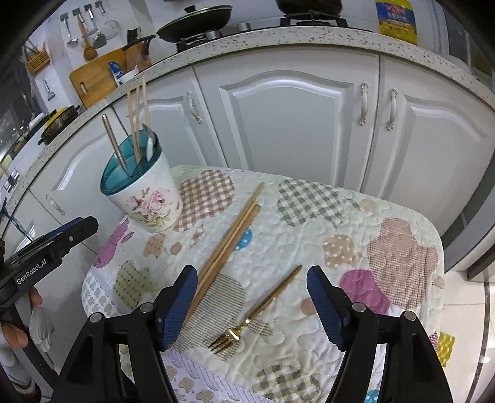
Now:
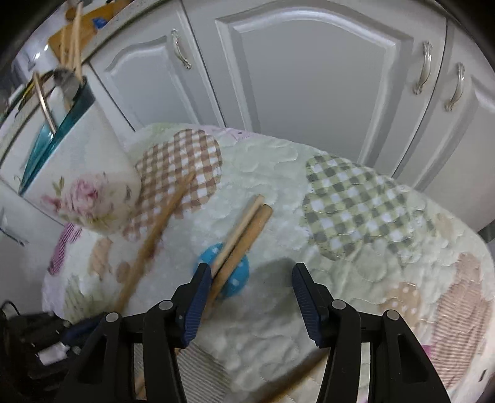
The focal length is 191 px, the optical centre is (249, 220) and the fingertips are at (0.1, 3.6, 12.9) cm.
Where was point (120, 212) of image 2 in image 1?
[172, 216]
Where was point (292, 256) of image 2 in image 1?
[272, 226]
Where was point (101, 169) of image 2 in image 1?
[167, 188]
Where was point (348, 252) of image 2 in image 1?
[302, 222]
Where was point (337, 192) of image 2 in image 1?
[295, 196]
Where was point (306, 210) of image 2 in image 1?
[278, 206]
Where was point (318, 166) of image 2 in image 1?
[285, 185]
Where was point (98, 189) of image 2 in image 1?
[165, 198]
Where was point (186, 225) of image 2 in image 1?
[217, 219]
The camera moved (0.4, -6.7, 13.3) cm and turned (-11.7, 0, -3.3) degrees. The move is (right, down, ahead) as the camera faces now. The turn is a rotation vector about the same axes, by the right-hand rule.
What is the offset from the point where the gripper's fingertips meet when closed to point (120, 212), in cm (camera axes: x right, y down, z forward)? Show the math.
Match in image 1: (172, 216)
Lens distortion: too large to triangulate
Estimated depth ≈ 16.1 cm
Right of the camera ≈ -13.0 cm
Down from the camera ≈ -0.7 cm
From the fingertips = (right, down, depth) − fingertips = (-13.0, -0.7, 16.1) − (0.1, 3.6, 12.9) = (-13.1, -4.3, 3.2) cm
Between the fingers? no
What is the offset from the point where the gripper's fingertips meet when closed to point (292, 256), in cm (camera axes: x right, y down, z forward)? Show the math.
Match in image 1: (272, 226)
Lens distortion: small
Corrected for the turn = (272, 226) rotated by (11.7, 0, 3.3) degrees = (273, 188)
Shift in y = 188 − 256 = -68 px
Pixels from centre = 188 − 220 = -32 px
Depth = (focal length × move down − pixels from centre × move ahead) ÷ shift = (191 × (-6.7) − (-32) × 13.3) ÷ (-68) = (-1279.7 − (-425.6)) ÷ (-68) = -854.1 ÷ (-68) = 12.6 cm
Right of the camera ≈ 3.0 cm
Down from the camera ≈ 2.5 cm
From the fingertips = (right, down, depth) − fingertips = (3.0, 2.5, 12.6) − (0.1, 3.6, 12.9) = (2.9, -1.1, -0.3) cm
Between the fingers? maybe
